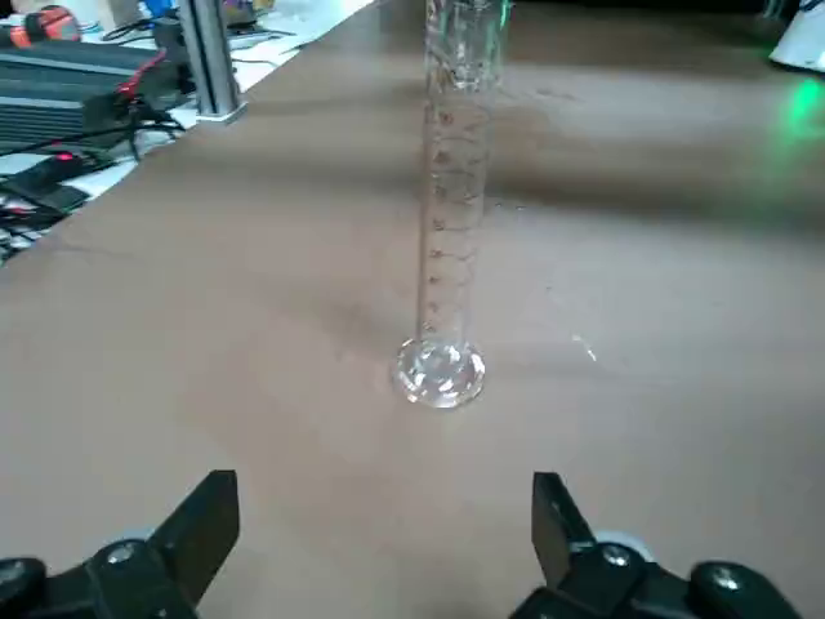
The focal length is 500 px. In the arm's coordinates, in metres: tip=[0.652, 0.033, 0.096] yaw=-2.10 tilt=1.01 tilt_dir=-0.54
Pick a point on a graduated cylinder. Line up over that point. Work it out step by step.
Graduated cylinder: at (451, 246)
Spot straight below the gripper: (394, 605)
Gap right in the picture ≈ 0.025 m
Gap up in the picture ≈ 0.122 m
Picture right, in the arm's axes = (cos(yaw), sin(yaw)) = (cos(-2.10), sin(-2.10)) = (-0.505, -0.863)
Picture up, in the arm's axes = (-sin(yaw), cos(yaw)) = (0.863, -0.505)
Move = gap right × picture right + gap up × picture up = 0.025 × (-0.505, -0.863) + 0.122 × (0.863, -0.505) = (0.093, -0.083) m
New position = tip + move = (0.652, 0.033) + (0.093, -0.083) = (0.745, -0.050) m
Length of the move = √(0.093² + (-0.083)²) = 0.125 m
Lined up before moving (within 0.02 m)? 0.125 ≥ 0.02, so no
